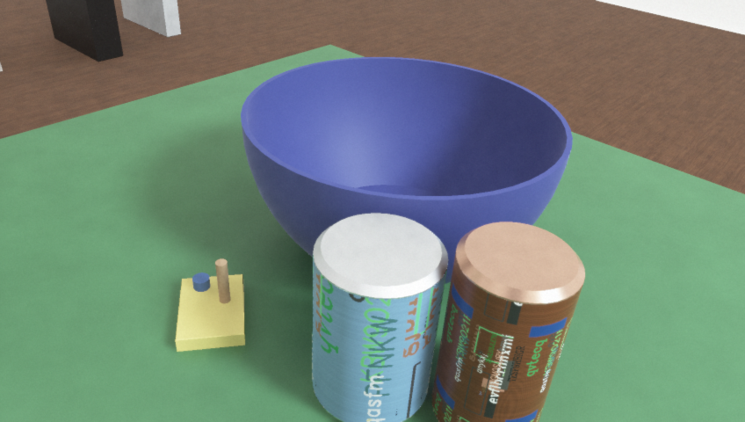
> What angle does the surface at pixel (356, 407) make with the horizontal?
90 deg
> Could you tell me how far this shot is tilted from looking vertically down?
57 deg
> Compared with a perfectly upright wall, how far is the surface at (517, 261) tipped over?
90 deg
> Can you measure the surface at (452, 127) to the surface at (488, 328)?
12 inches
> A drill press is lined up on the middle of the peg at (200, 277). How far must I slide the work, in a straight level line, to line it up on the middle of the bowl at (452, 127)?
7 inches
